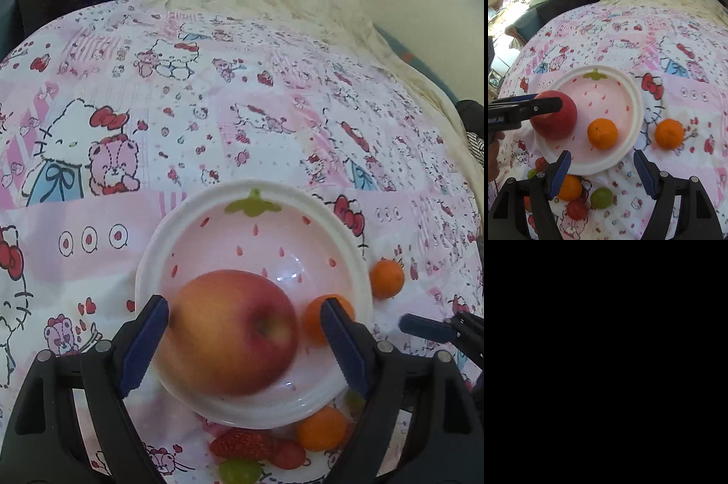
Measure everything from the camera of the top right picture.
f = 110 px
The pink cartoon-cat patterned cloth at x=689, y=174 — depth?
Options: 0.06 m | 0.04 m | 0.22 m | 0.12 m
Answer: 0.12 m
is the green grape at x=601, y=198 further away than 0.3 m from cam
Options: No | Yes
Answer: No
distance from the pink cartoon-cat patterned cloth at x=689, y=174 to the round red fruit at x=577, y=209?
Options: 0.17 m | 0.29 m
Answer: 0.17 m
Could you estimate how far the bowl at x=636, y=103 is from the camera?
Options: 0.17 m | 0.07 m | 0.26 m | 0.11 m
Answer: 0.17 m
If I'm looking through this camera, how far away is the apple at x=557, y=118?
Options: 0.46 m | 0.15 m | 0.26 m
Answer: 0.15 m
In this picture, how far from the camera is the red strawberry at x=541, y=163?
Options: 0.08 m | 0.15 m
Answer: 0.15 m
Does the round red fruit at x=577, y=209 lie beyond 0.061 m of the camera?
Options: No | Yes
Answer: Yes
